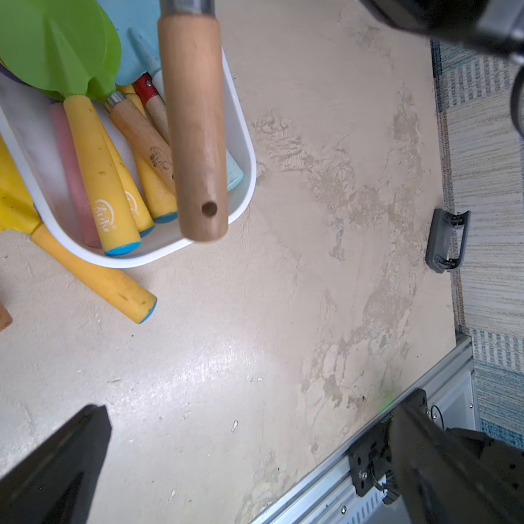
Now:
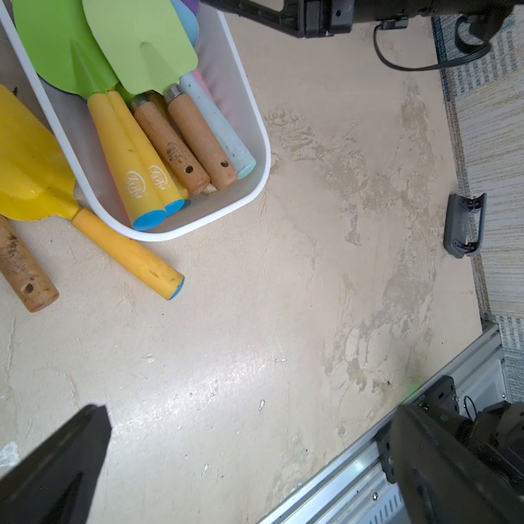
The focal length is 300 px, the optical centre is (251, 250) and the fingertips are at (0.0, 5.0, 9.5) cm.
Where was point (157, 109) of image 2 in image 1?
[136, 108]
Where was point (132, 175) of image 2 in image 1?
[100, 204]
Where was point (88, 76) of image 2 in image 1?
[66, 73]
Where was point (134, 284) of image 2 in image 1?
[102, 304]
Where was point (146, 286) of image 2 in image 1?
[114, 308]
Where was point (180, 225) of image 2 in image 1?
[155, 246]
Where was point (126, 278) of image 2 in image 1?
[92, 297]
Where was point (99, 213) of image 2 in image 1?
[59, 238]
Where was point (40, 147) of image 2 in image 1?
out of view
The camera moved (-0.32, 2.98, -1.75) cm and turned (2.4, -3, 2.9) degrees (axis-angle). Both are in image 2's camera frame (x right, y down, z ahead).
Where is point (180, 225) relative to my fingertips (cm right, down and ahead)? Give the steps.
Same point in image 1: (155, 246)
Lens distortion: small
Without the rotation = (155, 246) rotated by (-2.4, 3, -2.9) degrees = (172, 263)
Parallax in y = 263 - 225 = 38 px
Pixels from centre = 263 - 250 = 13 px
Depth = (focal length * move down - pixels from centre * move ahead) / parallax = (300 * 2.98 - 13 * (-1.75)) / 38 = (894 - (-22.75)) / 38 = 916.75 / 38 = 24.1 cm
Right of the camera = (x - centre x) * depth / focal length = (180 - 251) * 24.1 / 300 = -5.7 cm
Down from the camera = (y - centre y) * depth / focal length = (225 - 250) * 24.1 / 300 = -2.0 cm
Offset = (right, down, depth) - fingertips = (-5.7, -2.0, 24.1) - (0.0, 5.0, 9.5) = (-5.7, -7.0, 14.6) cm
Between the fingers? no
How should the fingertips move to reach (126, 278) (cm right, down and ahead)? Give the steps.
Same point in image 1: (92, 297)
Lens distortion: small
Without the rotation = (92, 297) rotated by (-2.4, 3, -2.9) degrees = (113, 316)
Parallax in y = 316 - 278 = 38 px
Pixels from centre = 316 - 250 = 66 px
Depth = (focal length * move down - pixels from centre * move ahead) / parallax = (300 * 2.98 - 66 * (-1.75)) / 38 = (894 - (-115.5)) / 38 = 1009.5 / 38 = 26.6 cm
Right of the camera ~ -11.1 cm
Down from the camera ~ 2.3 cm
Offset = (right, down, depth) - fingertips = (-11.1, 2.3, 26.6) - (0.0, 5.0, 9.5) = (-11.1, -2.7, 17.1) cm
Between the fingers? no
